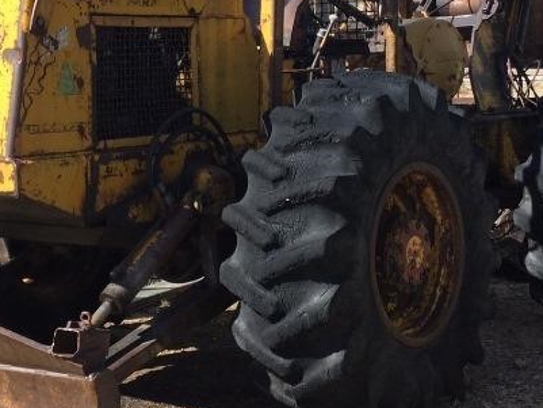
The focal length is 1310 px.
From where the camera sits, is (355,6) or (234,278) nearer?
(234,278)

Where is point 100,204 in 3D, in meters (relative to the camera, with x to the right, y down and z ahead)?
(-0.67, 0.00, 5.15)

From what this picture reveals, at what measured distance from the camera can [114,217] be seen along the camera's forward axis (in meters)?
5.22

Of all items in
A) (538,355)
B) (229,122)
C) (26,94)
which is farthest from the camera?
(538,355)

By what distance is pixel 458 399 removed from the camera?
577 cm

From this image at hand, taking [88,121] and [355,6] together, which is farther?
[355,6]

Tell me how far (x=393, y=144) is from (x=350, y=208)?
398mm

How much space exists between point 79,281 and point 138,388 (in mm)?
590

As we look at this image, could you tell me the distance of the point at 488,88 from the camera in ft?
24.1

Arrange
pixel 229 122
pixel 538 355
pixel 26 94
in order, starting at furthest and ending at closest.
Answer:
pixel 538 355
pixel 229 122
pixel 26 94

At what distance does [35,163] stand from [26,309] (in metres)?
1.59

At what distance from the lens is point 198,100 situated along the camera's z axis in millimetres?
5643

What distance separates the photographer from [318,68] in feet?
20.2

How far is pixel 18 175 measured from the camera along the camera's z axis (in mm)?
4761

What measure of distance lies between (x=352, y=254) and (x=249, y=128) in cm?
111

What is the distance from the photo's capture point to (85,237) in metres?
5.35

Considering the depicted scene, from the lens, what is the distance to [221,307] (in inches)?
216

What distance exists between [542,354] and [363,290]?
2.11m

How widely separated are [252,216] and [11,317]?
70.7 inches

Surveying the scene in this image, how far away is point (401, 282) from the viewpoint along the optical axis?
18.2 feet

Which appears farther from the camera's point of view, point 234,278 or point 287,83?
point 287,83

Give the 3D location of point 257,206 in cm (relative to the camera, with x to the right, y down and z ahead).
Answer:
(-5, 1, 498)

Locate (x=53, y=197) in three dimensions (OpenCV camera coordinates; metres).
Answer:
(-0.83, -0.02, 4.94)
